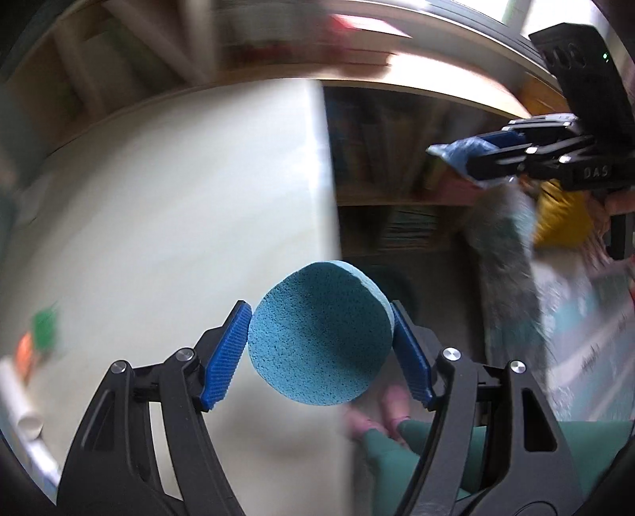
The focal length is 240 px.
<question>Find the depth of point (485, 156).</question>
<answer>4.6 inches</answer>
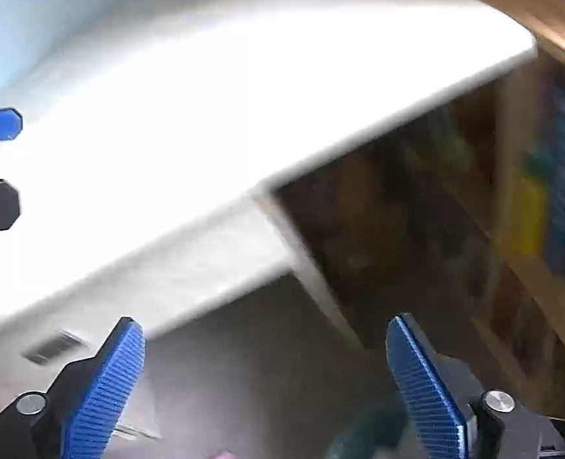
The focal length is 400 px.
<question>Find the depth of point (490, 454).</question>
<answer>2.6 inches</answer>
